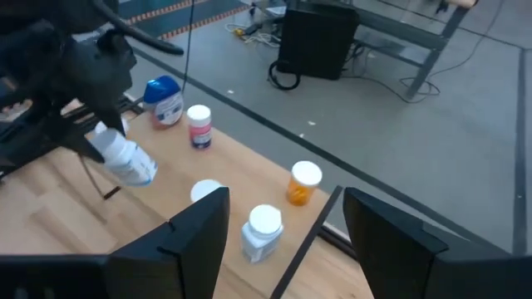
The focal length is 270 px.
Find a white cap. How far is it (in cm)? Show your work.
Pixel: (307, 174)
Endpoints: (292, 174), (322, 174)
Size in the image = 322 − 292 = 30 px
Actual size ≈ 4.5 cm
Depth = focal length × actual size ÷ size in the image = 270 × 4.5 ÷ 30 = 40.5 cm
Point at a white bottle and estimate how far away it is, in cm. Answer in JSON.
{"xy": [263, 227], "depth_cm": 32.0}
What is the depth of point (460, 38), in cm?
355.4
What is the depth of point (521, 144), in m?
2.200
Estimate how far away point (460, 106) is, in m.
2.477
